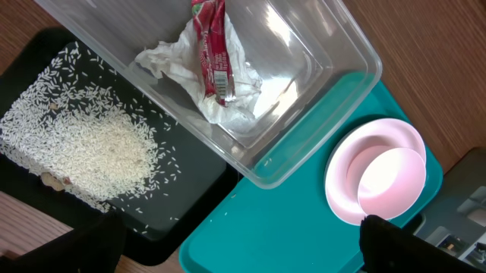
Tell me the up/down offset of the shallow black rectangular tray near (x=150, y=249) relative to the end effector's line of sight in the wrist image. 9.1 inches down
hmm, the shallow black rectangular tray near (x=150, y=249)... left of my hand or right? left
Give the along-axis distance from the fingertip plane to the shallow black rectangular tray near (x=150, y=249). about 7.0 inches
